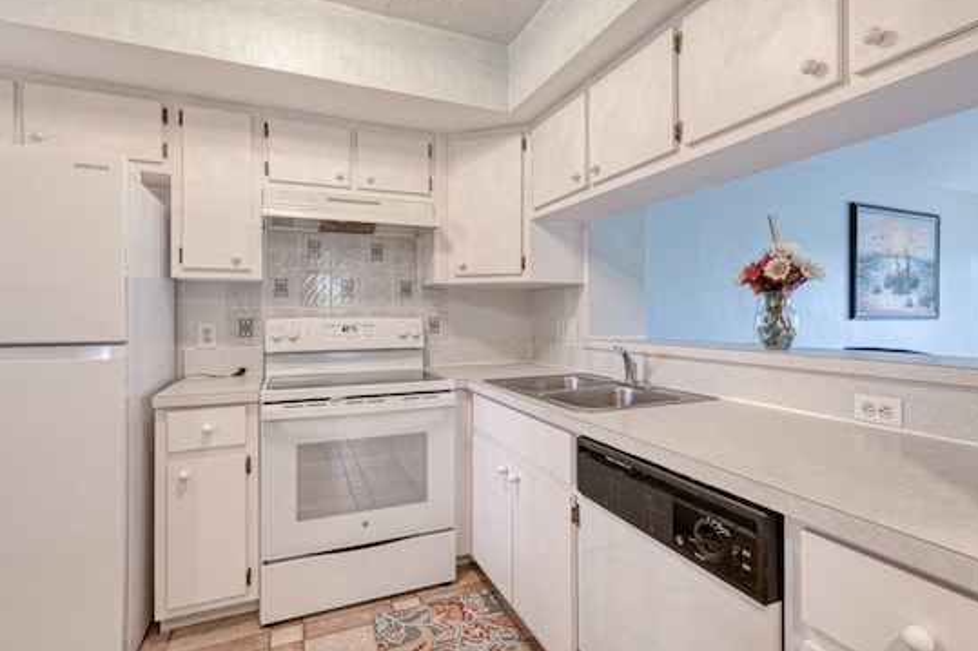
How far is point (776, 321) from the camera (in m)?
1.68
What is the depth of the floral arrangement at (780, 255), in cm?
169.0
